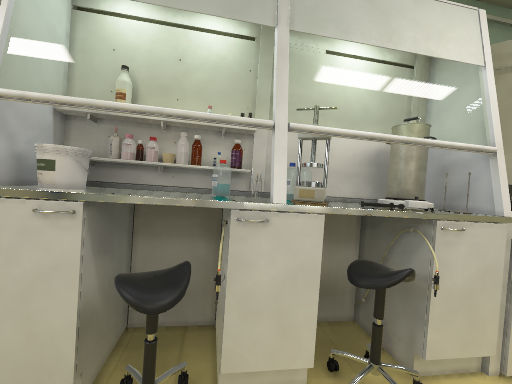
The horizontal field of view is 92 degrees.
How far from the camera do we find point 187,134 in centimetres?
152.2

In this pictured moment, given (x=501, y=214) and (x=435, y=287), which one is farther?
(x=501, y=214)

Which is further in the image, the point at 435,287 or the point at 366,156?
the point at 366,156

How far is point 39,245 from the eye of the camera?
0.906 m

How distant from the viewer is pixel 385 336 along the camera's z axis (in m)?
1.491

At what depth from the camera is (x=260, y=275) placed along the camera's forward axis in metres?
1.056

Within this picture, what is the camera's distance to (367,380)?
1237 mm

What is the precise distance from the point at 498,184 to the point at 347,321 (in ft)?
4.112

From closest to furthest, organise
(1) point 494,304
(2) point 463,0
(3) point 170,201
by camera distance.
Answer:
(3) point 170,201 < (1) point 494,304 < (2) point 463,0

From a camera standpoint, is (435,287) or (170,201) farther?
(435,287)

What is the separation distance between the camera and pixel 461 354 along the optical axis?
1253mm

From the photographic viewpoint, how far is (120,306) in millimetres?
1412

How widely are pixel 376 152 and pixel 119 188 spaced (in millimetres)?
1712

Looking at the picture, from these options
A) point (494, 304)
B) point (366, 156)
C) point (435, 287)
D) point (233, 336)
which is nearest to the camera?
point (233, 336)

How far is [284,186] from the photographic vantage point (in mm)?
1068

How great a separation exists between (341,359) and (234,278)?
874mm

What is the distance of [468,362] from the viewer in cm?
134.1

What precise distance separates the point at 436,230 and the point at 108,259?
1.595 meters

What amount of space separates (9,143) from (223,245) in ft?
3.403

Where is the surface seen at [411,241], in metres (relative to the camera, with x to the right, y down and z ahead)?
(0.844, 0.269, 1.345)

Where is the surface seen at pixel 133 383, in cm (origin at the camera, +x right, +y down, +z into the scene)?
(-55.5, 86.7, 112.2)

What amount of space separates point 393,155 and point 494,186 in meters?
0.512

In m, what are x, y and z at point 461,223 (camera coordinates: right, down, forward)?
(1.018, 0.156, 1.228)
